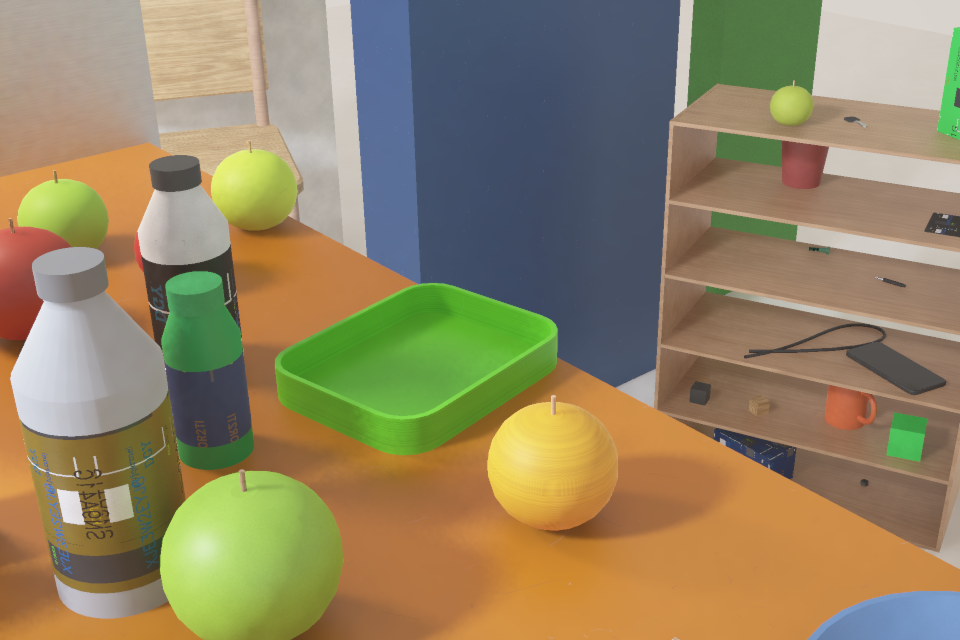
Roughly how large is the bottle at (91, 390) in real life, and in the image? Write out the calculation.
Physical size ≈ 17.6 cm
Opposite edges: (61, 249), (140, 613)
Size in the image = √((140 − 61)² + (613 − 249)²) = 372 px
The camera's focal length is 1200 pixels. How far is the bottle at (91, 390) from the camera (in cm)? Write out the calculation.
Depth = focal length × physical size / size in the image = 1200 × 17.6 / 372 = 56.8 cm
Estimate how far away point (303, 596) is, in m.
0.515
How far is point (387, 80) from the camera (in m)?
1.931
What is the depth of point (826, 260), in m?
2.061
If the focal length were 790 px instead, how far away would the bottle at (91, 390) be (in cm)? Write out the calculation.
Depth = focal length × physical size / size in the image = 790 × 17.6 / 372 = 37.4 cm
